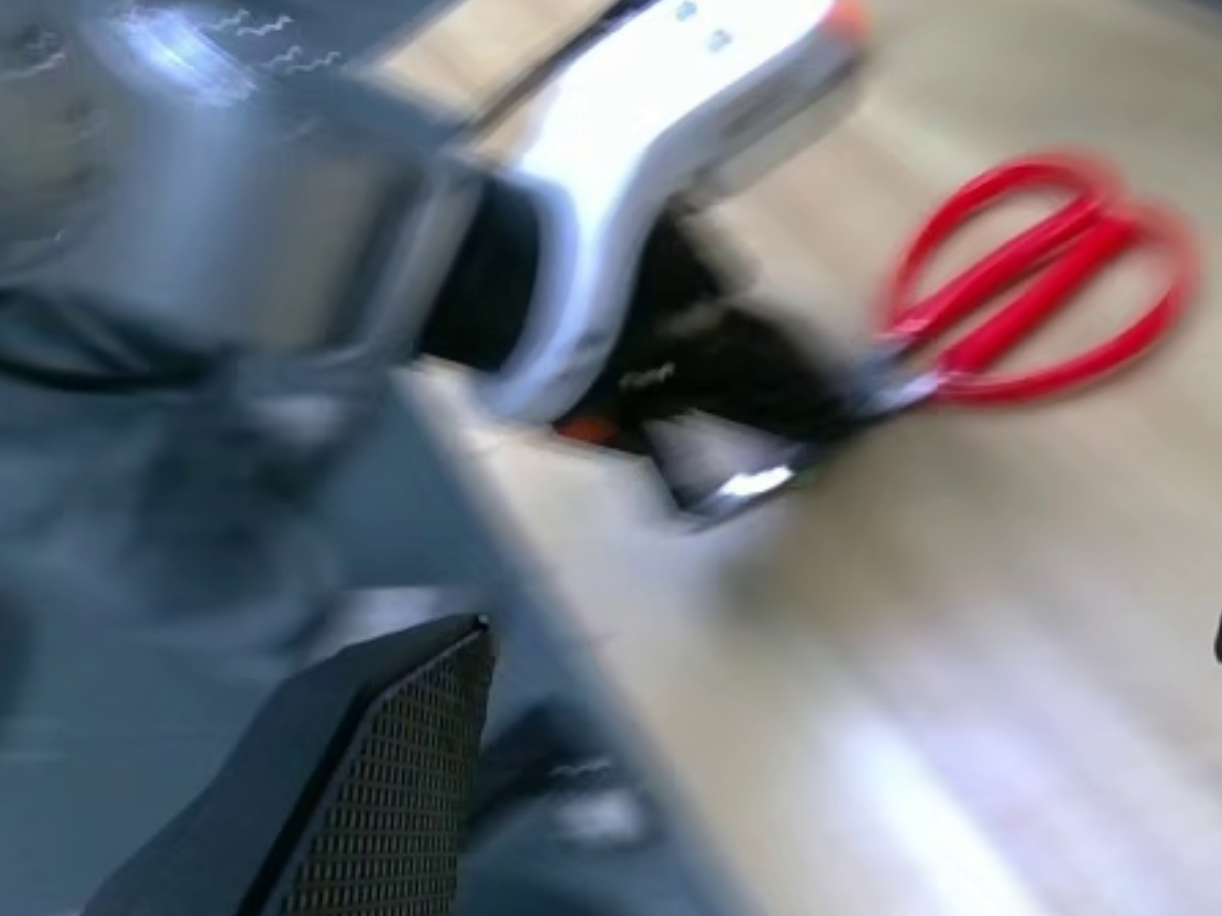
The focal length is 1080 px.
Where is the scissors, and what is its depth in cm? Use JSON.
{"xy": [1094, 231], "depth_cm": 33.7}
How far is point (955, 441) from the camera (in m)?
0.319
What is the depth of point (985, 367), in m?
0.330
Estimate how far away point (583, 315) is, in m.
0.242
